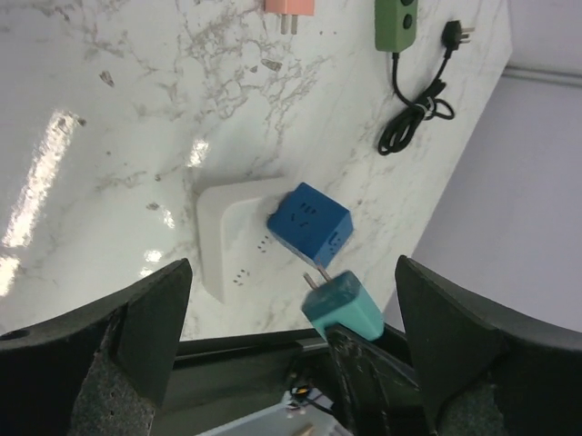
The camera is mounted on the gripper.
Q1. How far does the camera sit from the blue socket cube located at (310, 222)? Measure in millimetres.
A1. Close to 338 mm.

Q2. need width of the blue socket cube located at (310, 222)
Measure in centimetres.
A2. Around 7 cm, I'd say.

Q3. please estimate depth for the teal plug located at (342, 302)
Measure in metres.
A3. 0.24 m or so.

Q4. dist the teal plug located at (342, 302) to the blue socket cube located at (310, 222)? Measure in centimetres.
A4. Around 12 cm.

